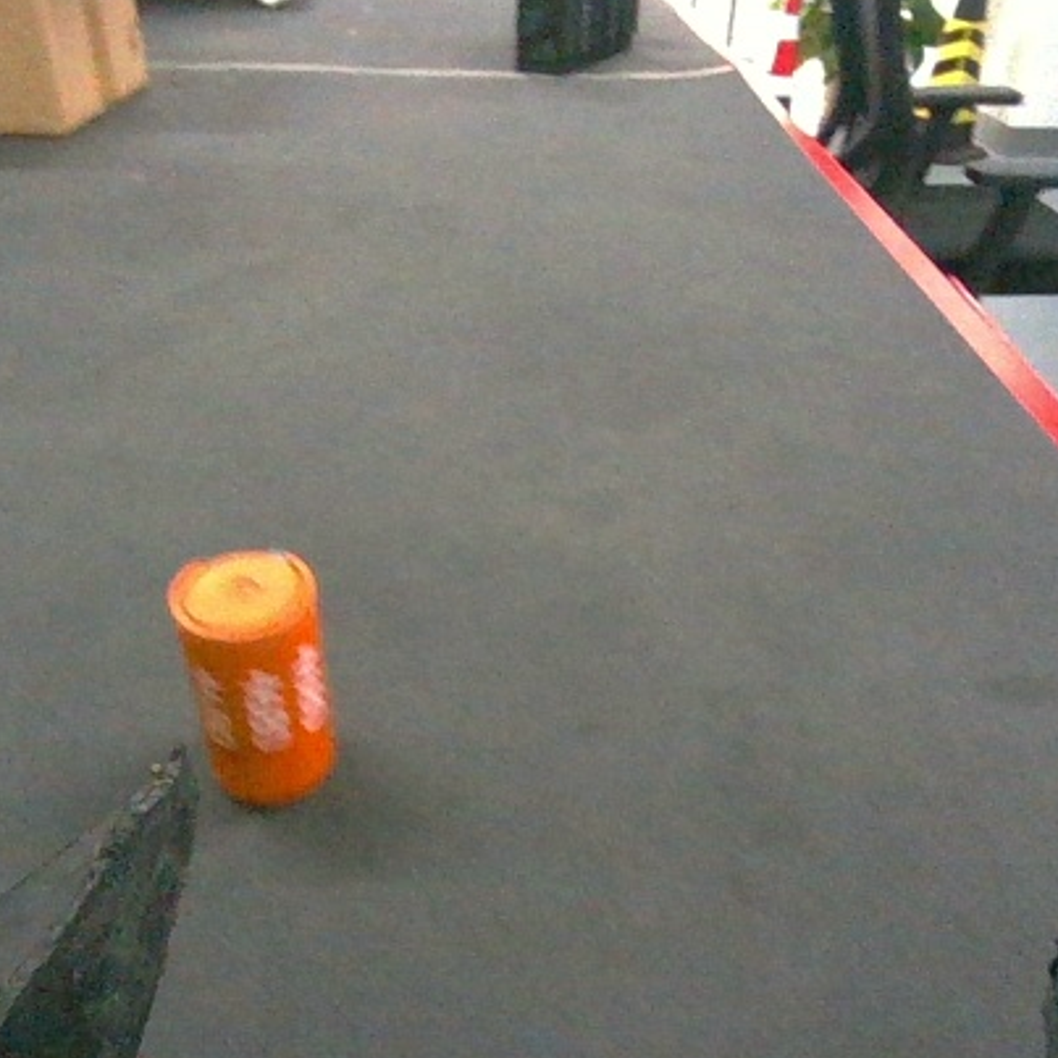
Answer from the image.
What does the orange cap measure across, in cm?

About 4.2 cm

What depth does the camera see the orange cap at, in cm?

About 32.7 cm

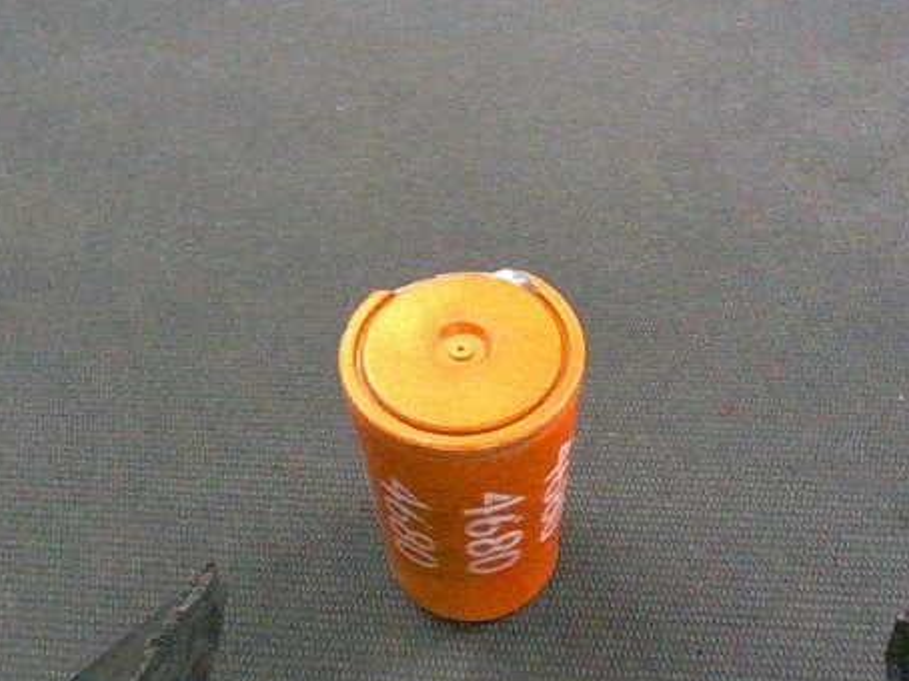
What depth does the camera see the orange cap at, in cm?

About 14.1 cm

